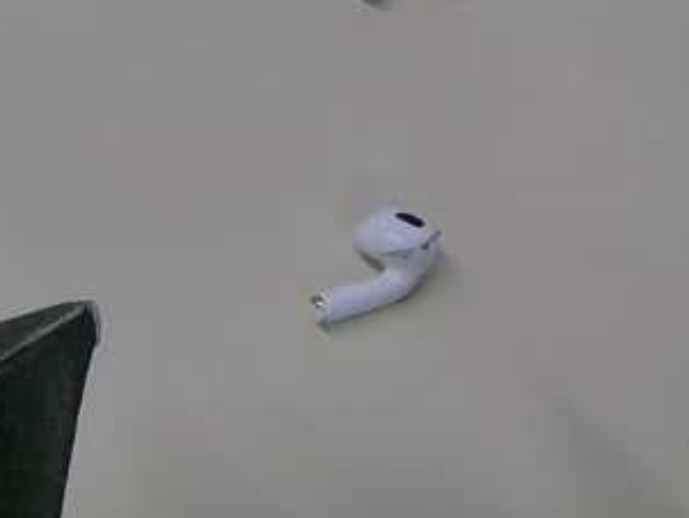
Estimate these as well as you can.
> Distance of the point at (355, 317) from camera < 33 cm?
yes
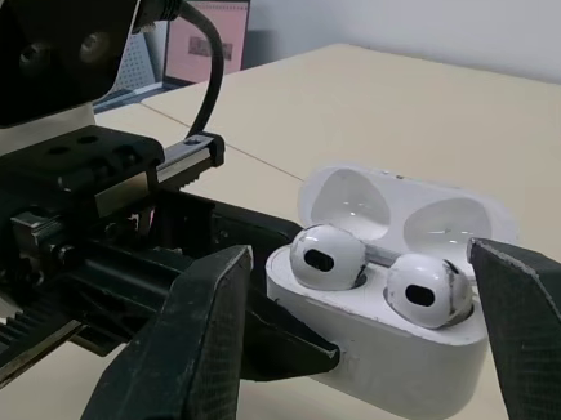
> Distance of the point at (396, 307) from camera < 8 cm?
no
